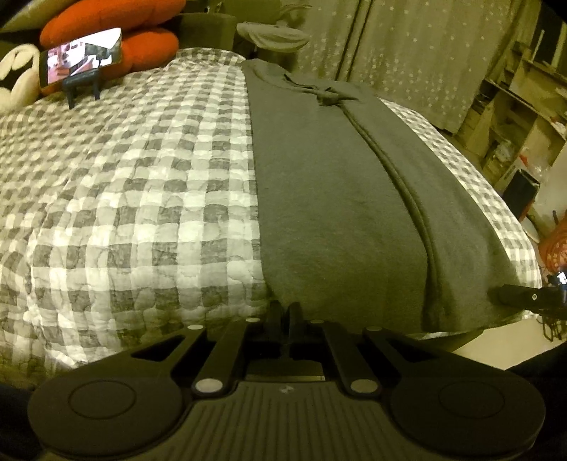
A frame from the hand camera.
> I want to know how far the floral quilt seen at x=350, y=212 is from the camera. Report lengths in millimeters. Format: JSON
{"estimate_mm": null}
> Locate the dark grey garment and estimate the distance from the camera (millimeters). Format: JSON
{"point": [337, 198], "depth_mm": 214}
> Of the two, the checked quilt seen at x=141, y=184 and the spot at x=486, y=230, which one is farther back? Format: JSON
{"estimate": "spot at x=486, y=230"}
